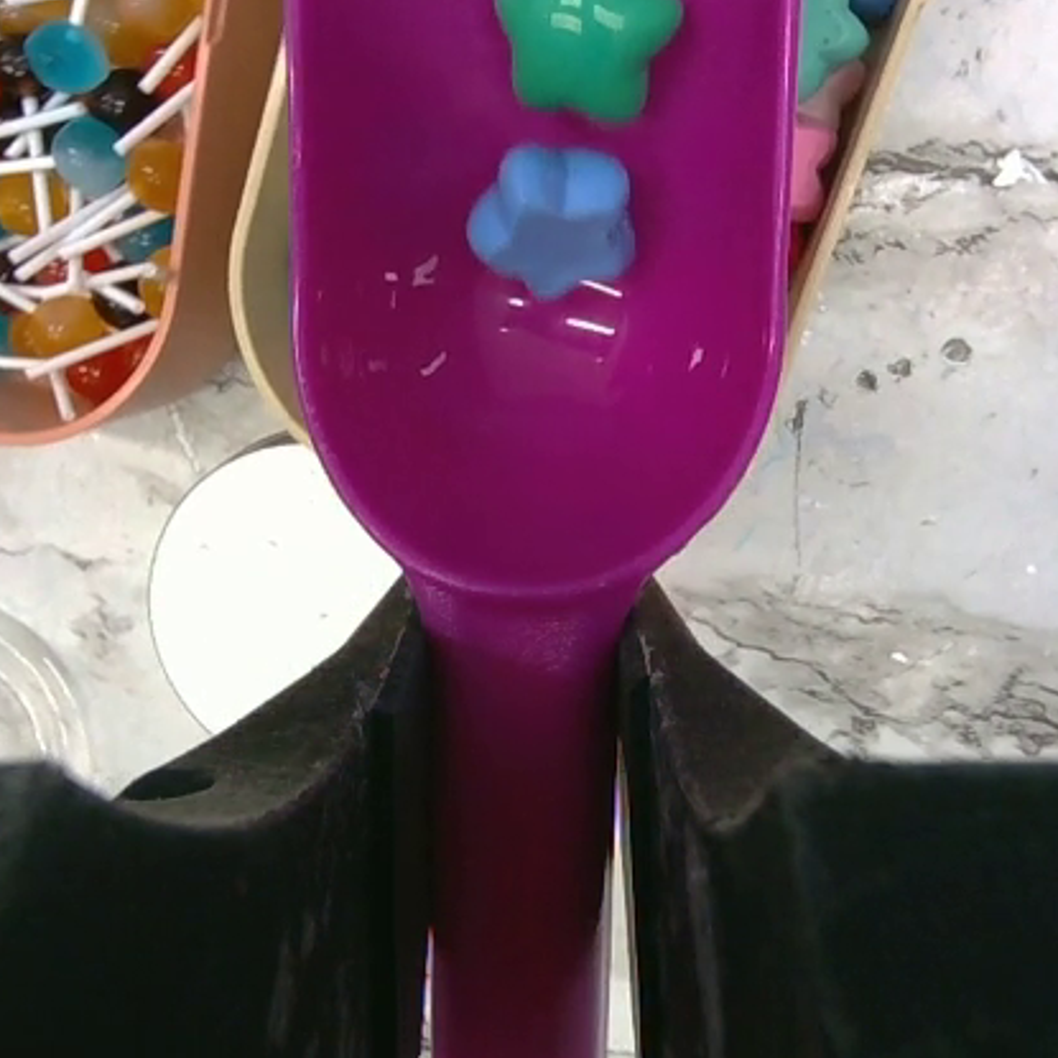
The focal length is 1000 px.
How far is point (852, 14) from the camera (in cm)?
18.3
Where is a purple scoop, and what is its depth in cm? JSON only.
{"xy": [531, 447], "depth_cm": 12.9}
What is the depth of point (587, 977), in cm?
12.4
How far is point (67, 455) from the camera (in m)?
0.240
